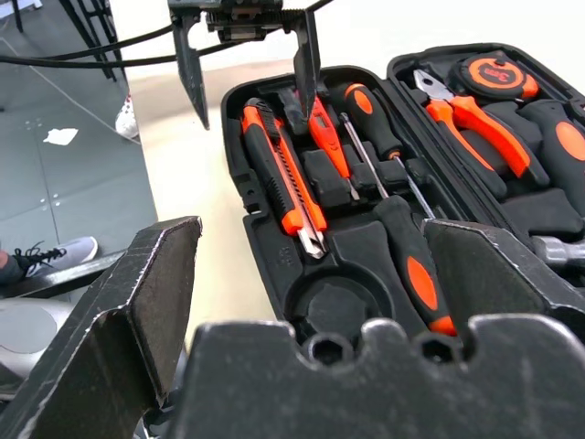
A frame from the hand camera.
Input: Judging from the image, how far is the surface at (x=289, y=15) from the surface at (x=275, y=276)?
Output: 18.0 centimetres
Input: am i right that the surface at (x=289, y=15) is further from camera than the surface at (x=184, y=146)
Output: no
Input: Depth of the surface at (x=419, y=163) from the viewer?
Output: 25.8 centimetres
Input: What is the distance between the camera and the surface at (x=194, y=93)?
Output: 24.1 centimetres
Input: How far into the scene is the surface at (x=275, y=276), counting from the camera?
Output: 20.6 centimetres
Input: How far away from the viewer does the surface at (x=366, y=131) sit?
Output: 28.3 centimetres
